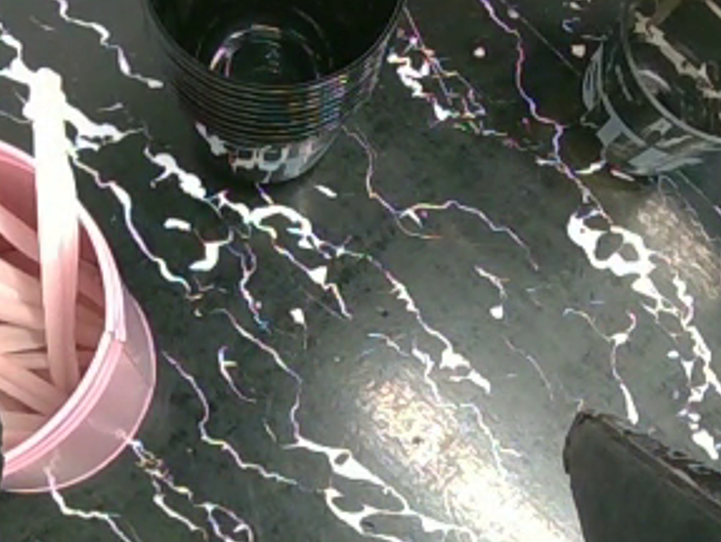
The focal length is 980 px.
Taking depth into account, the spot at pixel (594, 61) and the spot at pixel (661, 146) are 5.7 cm apart.
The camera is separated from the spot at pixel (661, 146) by 42.1 cm.
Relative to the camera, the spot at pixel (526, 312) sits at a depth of 45.3 cm.
